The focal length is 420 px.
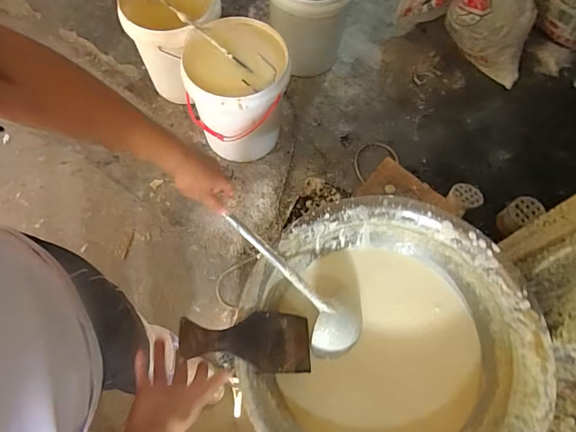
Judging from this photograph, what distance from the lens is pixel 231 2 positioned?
166.8 cm

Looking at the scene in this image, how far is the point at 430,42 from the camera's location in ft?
5.177

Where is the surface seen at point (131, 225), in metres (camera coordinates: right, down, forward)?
(-0.499, 0.030, 1.315)

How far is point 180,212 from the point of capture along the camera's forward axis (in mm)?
1326

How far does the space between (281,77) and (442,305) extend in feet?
2.376

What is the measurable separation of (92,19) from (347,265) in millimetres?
1604

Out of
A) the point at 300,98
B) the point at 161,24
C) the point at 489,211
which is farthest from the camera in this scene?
the point at 300,98

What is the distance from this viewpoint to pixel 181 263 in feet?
4.270

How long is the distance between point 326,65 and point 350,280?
1.023 m

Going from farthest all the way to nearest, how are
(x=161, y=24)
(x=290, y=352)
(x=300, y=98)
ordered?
(x=300, y=98) > (x=161, y=24) > (x=290, y=352)

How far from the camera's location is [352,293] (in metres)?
0.716

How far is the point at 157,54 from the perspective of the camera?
1231 millimetres

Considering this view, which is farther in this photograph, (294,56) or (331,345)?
(294,56)

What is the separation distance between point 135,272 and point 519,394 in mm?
1053

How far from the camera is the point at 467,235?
25.60 inches

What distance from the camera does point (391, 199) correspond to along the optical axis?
660mm

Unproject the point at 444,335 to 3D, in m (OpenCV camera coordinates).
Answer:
(0.251, 0.192, 0.685)

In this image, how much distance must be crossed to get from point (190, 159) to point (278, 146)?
0.966 m

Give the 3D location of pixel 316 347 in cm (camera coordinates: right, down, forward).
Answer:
(4.3, 20.0, 63.9)

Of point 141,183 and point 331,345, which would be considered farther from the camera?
point 141,183

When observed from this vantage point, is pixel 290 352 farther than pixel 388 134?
No

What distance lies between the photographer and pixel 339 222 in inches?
25.90

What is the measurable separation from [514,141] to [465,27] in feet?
1.402
